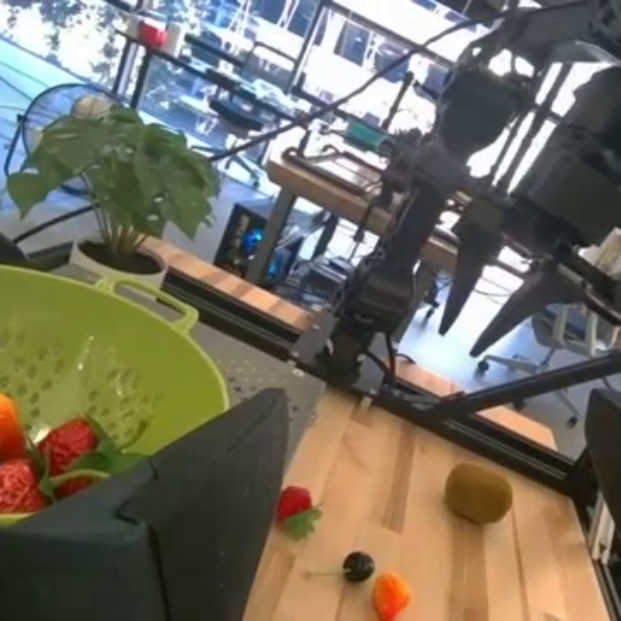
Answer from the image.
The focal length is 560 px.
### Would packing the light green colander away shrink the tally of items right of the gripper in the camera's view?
no

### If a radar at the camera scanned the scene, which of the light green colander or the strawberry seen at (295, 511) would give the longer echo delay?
the strawberry

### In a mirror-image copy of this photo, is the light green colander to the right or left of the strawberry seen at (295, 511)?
right

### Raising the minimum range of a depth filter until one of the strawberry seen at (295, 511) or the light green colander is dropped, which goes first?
the light green colander

